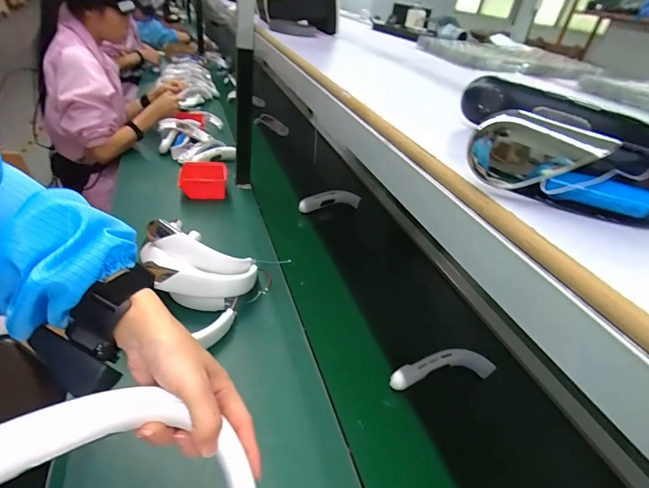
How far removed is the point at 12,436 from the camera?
0.22 meters

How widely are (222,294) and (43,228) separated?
449 millimetres

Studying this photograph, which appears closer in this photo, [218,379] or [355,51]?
[218,379]

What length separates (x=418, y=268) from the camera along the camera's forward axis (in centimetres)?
108.5

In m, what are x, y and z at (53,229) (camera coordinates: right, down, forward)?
(-0.205, -0.011, 0.276)

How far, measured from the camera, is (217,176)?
108.1 cm

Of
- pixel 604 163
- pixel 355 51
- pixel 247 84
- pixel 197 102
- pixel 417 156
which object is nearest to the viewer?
pixel 604 163

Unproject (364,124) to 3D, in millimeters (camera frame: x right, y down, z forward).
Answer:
(46, -137, 420)

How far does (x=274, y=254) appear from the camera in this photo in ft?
2.96

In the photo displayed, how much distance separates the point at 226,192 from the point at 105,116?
16.89 inches

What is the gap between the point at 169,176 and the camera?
3.971ft

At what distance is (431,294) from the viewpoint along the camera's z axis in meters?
1.08

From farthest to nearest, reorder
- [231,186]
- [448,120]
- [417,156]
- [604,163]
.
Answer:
[231,186], [448,120], [417,156], [604,163]

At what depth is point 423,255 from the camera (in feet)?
3.44

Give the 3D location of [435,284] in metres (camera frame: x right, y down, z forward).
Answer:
(0.326, 0.119, 1.068)

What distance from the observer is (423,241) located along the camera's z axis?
3.364ft

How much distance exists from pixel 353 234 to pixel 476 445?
0.66 m

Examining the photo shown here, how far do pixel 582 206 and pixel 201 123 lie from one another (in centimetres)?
135.7

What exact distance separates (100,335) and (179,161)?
1.06 meters

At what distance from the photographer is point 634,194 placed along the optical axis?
245 millimetres

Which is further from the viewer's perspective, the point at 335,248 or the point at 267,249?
the point at 335,248

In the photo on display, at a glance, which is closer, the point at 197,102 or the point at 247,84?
the point at 247,84

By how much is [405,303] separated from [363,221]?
0.29m
